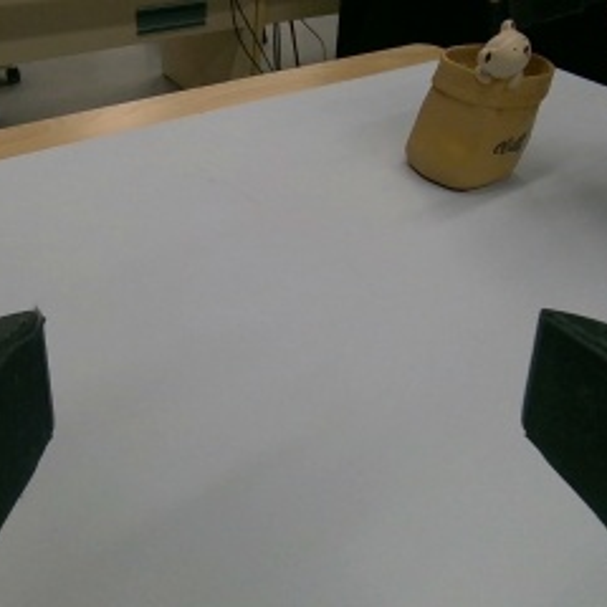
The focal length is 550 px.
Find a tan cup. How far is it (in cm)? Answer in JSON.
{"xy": [469, 135], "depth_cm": 35.7}
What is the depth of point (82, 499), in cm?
20.4
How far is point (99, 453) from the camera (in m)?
0.219
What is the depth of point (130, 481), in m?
0.210
